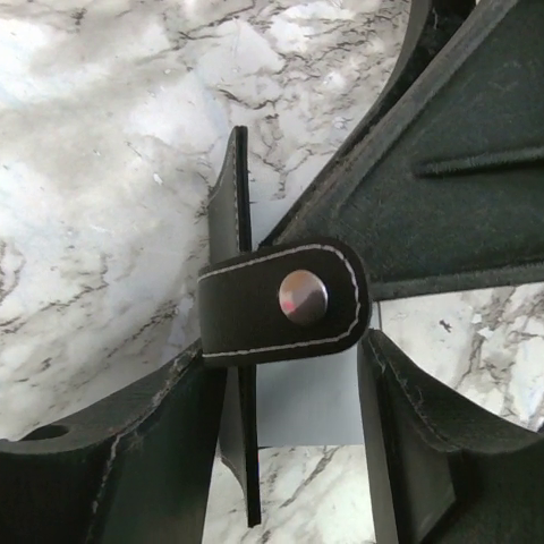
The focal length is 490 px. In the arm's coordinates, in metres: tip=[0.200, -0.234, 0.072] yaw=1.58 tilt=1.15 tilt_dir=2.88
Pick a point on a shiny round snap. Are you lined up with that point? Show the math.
Shiny round snap: at (302, 294)
Going straight down, the gripper lands at: (222, 350)
Error right in the image ≈ -0.032 m, after correcting for the viewing angle (in raw pixels, the point is right of the landing spot)
Error up in the image ≈ 0.002 m
Image right, in the arm's axes = (cos(yaw), sin(yaw)) = (cos(1.58), sin(1.58)) = (-0.009, 1.000)
Image up, in the arm's axes = (-sin(yaw), cos(yaw)) = (-1.000, -0.009)
Move = error right * image right + error up * image up = -0.032 * (-0.009, 1.000) + 0.002 * (-1.000, -0.009) = (-0.002, -0.032) m
Target = tip + move = (0.200, -0.234) + (-0.002, -0.032) = (0.198, -0.266) m
Length of the move = sqrt((-0.002)^2 + (-0.032)^2) = 0.032 m
Lined up (within 0.02 m)? 0.032 >= 0.02, so no
